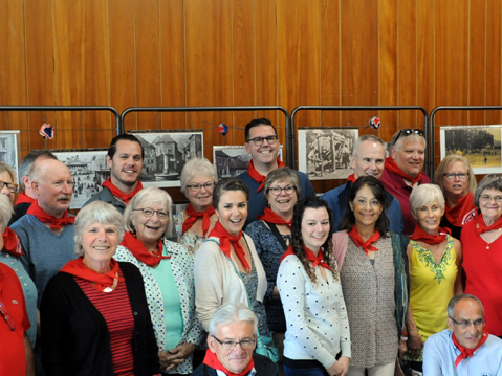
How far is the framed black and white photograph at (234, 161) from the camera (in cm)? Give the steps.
Endpoints: (213, 159), (250, 159)
Physical span ≈ 27.1 cm
Span in pixels = 250 - 213 = 37 px
Focal length ≈ 830 px
Depth = focal length × physical span / span in pixels = 830 × 27.1 / 37 = 607.9 cm
